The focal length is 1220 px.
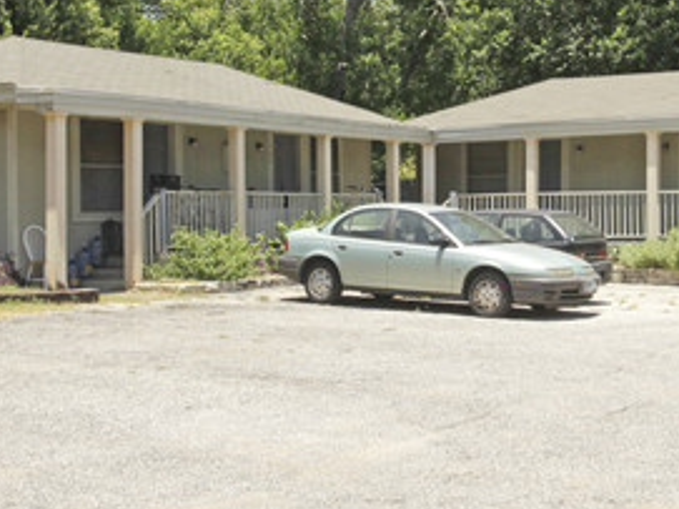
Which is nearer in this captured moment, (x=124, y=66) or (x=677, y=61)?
(x=124, y=66)

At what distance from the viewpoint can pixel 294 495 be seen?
258 inches

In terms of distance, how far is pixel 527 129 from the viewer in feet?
78.1

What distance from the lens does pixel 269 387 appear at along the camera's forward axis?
389 inches

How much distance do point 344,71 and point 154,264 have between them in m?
23.8

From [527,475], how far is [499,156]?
20530 millimetres

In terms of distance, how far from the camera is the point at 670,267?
21.1 metres

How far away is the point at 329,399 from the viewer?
30.7 ft

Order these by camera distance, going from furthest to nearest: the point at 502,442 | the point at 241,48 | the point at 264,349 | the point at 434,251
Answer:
1. the point at 241,48
2. the point at 434,251
3. the point at 264,349
4. the point at 502,442

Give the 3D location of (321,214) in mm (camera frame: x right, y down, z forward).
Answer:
(-313, -741, 22465)

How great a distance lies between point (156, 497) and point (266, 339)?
20.7 ft

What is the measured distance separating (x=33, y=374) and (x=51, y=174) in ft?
25.1

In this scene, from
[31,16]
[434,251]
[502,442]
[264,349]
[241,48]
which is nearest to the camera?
[502,442]

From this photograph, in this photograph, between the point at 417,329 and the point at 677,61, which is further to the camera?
the point at 677,61

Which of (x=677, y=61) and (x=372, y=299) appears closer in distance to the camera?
(x=372, y=299)

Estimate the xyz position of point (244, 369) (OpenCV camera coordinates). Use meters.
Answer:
(-0.82, 1.00, 10.78)

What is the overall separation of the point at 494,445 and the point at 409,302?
9.30 m

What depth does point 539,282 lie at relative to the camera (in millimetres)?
14891

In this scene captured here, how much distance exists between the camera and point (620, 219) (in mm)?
23960

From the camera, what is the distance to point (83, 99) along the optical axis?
58.1ft

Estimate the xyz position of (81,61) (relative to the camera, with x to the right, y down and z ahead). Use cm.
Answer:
(-470, -353, 2244)

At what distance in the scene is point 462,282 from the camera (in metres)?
15.5

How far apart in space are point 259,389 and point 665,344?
4845mm
